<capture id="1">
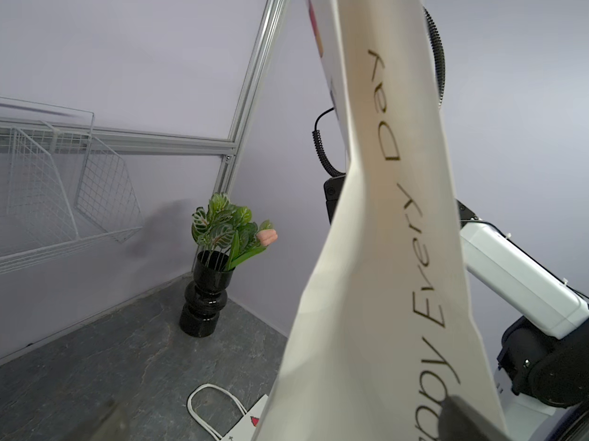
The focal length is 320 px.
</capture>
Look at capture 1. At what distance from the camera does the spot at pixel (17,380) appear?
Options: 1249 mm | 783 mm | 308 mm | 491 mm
491 mm
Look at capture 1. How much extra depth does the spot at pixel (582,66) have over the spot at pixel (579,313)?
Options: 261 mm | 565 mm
261 mm
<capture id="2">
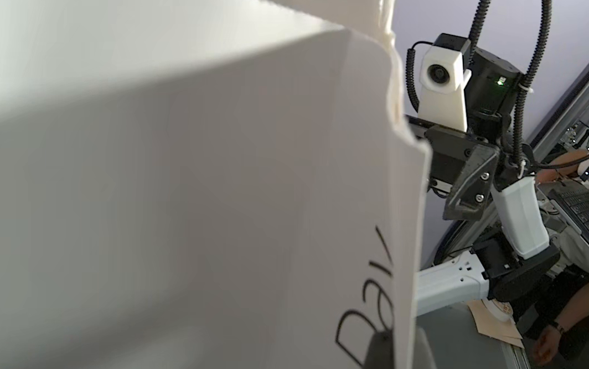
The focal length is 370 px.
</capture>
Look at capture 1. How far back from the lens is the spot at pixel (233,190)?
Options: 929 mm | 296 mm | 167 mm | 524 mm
929 mm
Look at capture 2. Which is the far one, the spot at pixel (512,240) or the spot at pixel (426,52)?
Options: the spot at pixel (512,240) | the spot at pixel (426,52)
the spot at pixel (512,240)
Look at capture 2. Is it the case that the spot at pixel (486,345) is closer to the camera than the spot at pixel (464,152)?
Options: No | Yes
No
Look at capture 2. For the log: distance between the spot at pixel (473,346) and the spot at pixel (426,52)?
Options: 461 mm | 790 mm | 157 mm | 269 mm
790 mm
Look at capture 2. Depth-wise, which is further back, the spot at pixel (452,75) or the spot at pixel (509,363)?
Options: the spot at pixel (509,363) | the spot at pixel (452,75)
the spot at pixel (509,363)
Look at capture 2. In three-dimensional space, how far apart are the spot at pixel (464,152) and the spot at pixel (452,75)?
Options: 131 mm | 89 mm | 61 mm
61 mm
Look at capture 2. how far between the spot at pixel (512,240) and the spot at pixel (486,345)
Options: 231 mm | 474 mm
474 mm
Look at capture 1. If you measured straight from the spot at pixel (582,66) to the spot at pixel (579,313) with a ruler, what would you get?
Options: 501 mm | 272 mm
501 mm
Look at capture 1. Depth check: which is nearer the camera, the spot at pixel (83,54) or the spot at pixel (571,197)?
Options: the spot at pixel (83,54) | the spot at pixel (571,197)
the spot at pixel (83,54)
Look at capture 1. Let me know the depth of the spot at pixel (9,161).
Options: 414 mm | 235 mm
414 mm
